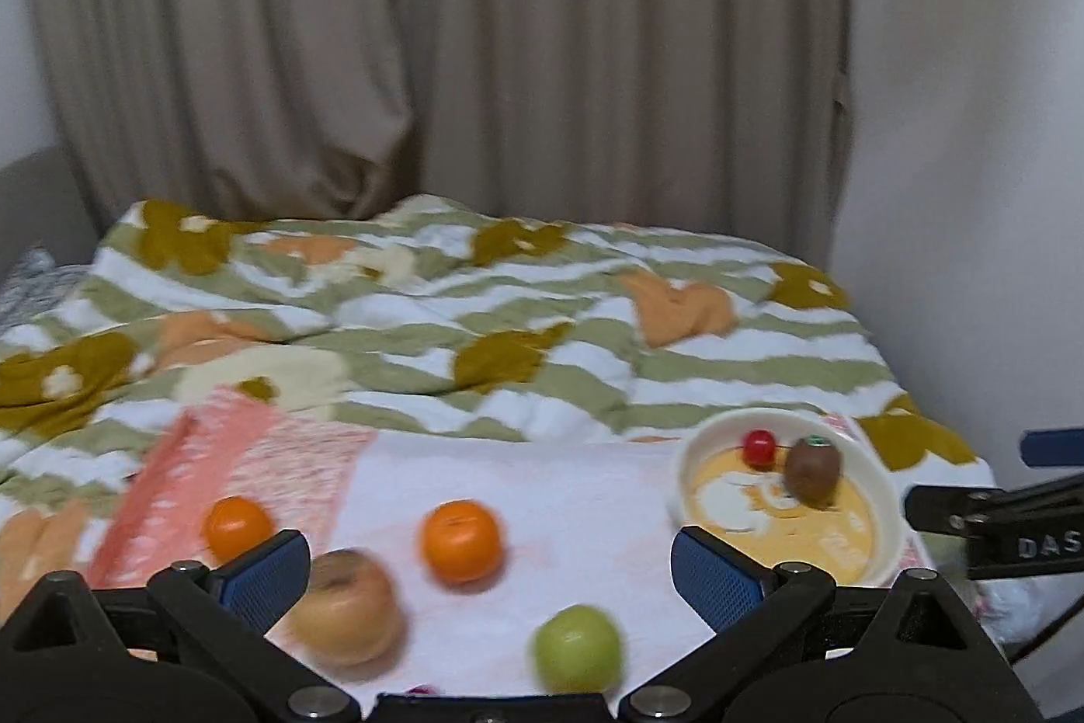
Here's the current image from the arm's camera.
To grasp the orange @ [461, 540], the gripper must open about 2.2 inches.
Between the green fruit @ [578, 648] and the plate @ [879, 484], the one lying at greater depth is the plate.
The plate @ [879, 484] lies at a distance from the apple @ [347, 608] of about 16.5 inches.
